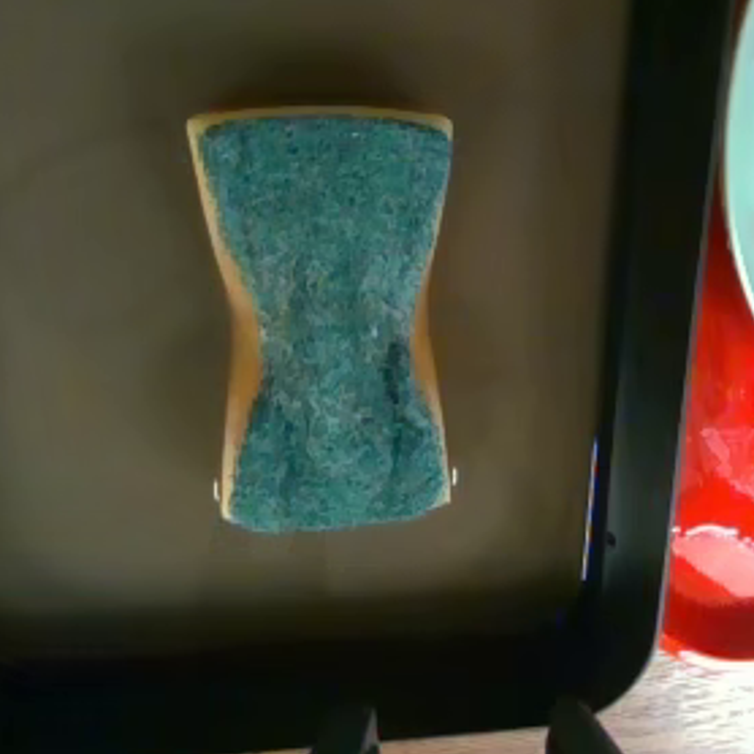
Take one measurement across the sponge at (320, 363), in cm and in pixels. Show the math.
Actual size ≈ 9.1 cm
Edge pixels: (320, 109), (320, 530)
Size in pixels = 530 - 109 = 421 px
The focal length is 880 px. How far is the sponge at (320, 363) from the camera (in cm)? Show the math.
Depth = focal length · actual size / size in pixels = 880 · 9.1 / 421 = 19.0 cm
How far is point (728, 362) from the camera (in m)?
0.239
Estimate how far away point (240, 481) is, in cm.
19.8
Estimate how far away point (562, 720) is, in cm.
8.8
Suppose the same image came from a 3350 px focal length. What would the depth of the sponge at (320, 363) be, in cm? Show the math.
Depth = focal length · actual size / size in pixels = 3350 · 9.1 / 421 = 72.4 cm
